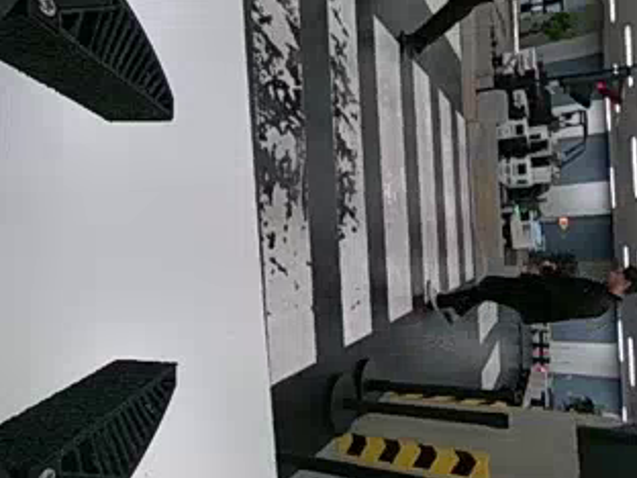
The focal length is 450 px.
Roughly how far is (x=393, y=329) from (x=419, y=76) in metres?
2.429

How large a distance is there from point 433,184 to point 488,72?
294.8 cm

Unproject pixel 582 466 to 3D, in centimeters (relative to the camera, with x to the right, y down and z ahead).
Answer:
(78.4, 67.7, 126.7)

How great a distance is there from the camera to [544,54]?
12.531m

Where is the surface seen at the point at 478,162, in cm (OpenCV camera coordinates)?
(242.6, -115.9, 659.6)

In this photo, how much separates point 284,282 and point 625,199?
1089.1cm

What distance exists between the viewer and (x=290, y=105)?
217.9cm

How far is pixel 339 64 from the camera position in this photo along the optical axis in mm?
2679

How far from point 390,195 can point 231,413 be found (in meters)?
2.880

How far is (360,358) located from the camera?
274.1 cm

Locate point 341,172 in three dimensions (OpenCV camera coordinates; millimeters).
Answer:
(141, -393, 2631)

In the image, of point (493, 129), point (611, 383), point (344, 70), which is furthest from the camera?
point (611, 383)

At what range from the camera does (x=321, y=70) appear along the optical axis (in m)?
2.464

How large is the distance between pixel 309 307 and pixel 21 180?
1898 mm

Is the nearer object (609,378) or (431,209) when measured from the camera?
(431,209)

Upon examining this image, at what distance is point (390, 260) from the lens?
3276 millimetres

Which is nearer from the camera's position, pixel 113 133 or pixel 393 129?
pixel 113 133

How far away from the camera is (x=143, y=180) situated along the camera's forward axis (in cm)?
49.5

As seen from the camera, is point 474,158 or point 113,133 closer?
point 113,133

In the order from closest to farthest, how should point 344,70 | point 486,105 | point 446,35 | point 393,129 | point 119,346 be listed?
point 119,346
point 344,70
point 393,129
point 446,35
point 486,105

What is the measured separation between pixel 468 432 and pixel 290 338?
1146mm

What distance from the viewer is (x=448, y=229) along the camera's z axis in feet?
15.960

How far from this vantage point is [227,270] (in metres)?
0.602
